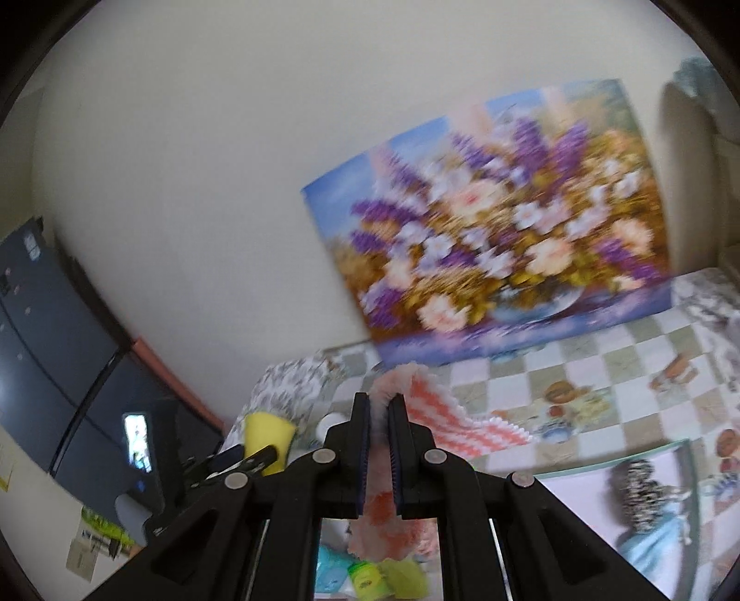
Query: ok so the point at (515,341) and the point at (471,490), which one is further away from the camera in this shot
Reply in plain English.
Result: Looks like the point at (515,341).
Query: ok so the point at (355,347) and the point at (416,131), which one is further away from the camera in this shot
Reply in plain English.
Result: Looks like the point at (355,347).
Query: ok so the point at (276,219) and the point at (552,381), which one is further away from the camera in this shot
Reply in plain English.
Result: Looks like the point at (276,219).
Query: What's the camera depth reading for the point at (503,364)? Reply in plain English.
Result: I'd say 449 millimetres.
